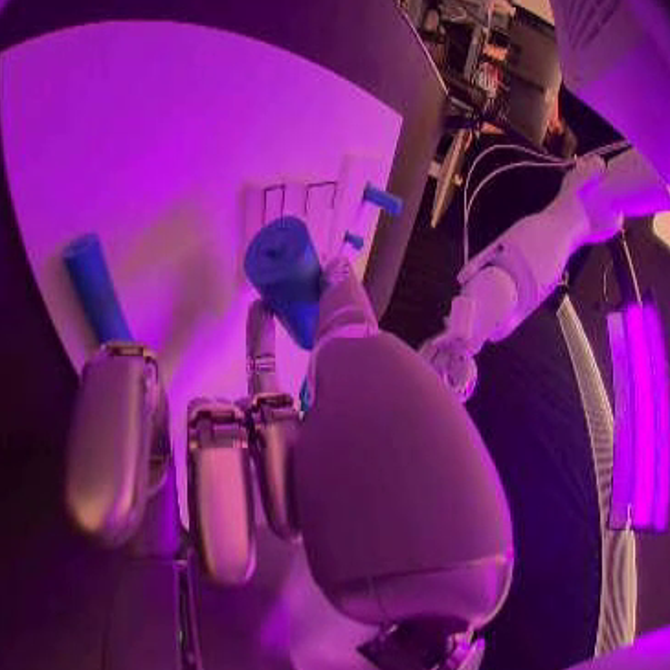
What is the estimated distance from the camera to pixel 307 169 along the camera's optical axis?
0.175 m

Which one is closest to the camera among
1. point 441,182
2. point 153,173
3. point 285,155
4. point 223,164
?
point 153,173

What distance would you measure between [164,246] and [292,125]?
103 mm

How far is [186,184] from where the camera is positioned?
0.098 metres

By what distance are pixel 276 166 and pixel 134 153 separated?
0.091 metres

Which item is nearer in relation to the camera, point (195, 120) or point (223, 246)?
point (195, 120)

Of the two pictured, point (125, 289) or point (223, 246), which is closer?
point (125, 289)

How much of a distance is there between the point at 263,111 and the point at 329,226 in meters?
0.124

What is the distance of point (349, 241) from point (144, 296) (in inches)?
8.42

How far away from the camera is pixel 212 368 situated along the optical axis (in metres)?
0.162

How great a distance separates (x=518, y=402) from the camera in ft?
4.440

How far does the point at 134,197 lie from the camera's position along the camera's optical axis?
77 millimetres

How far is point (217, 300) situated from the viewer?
14.6cm

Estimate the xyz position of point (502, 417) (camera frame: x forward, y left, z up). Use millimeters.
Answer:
(1276, -1016, -367)

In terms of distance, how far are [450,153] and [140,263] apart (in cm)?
171.8

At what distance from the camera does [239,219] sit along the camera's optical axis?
138 millimetres

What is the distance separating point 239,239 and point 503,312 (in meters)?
0.371

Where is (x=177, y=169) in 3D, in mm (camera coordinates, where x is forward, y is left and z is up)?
(91, 70, 63)

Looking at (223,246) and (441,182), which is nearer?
(223,246)

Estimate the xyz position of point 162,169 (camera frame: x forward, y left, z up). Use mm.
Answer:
(84, 73, 61)

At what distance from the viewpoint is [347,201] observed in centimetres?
24.7

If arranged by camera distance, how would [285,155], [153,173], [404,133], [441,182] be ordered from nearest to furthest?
[153,173], [285,155], [404,133], [441,182]

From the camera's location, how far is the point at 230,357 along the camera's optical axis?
17.8cm
